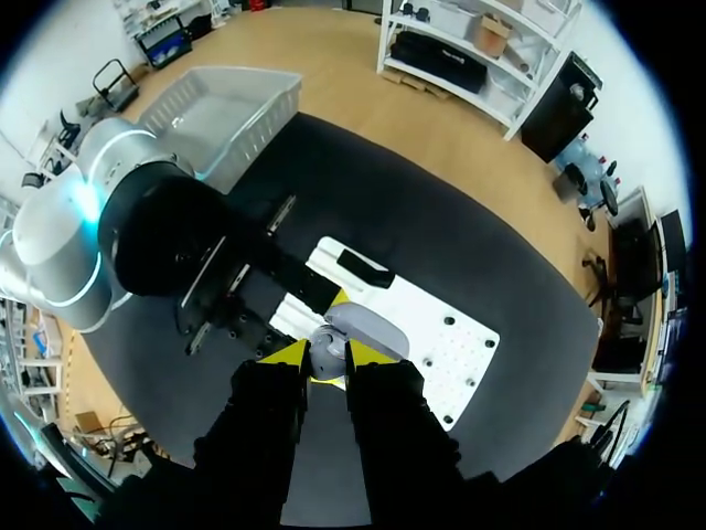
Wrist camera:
Question: Which one is closer to the lens, point <513, 288> or point <505, 113>, in this image?
Answer: point <513, 288>

Question: Work out how far point <451, 411> is from the camera's viewpoint. Roughly is fine.
Answer: about 10 inches

Question: Distance of point <270, 187> from the lens? Roughly is fine.
Answer: about 13 inches

Question: What's the z-distance of point <190, 387> from the camera? Roughly is fine.
Answer: about 10 inches

Question: Point <327, 275> is how far from the camera? Roughly is fine.
Answer: about 11 inches

Question: depth from camera for point <156, 388>
Roughly is fine.
Answer: about 10 inches

Question: need distance point <513, 288> to point <505, 113>
Roughly is fine.
Answer: about 67 inches

